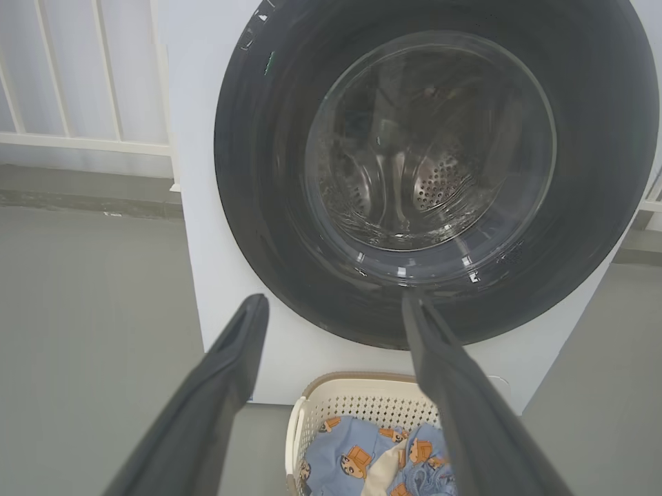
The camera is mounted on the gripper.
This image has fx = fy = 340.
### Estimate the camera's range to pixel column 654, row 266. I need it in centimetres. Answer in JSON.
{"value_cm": 124}

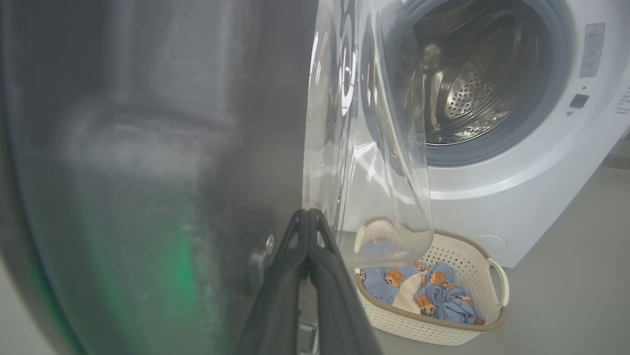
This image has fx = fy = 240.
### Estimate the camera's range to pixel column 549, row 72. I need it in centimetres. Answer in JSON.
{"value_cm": 38}

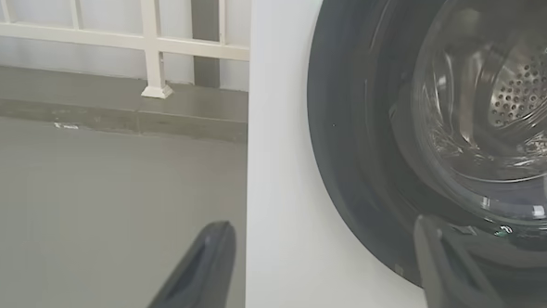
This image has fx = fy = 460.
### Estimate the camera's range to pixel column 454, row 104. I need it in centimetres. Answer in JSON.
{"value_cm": 45}

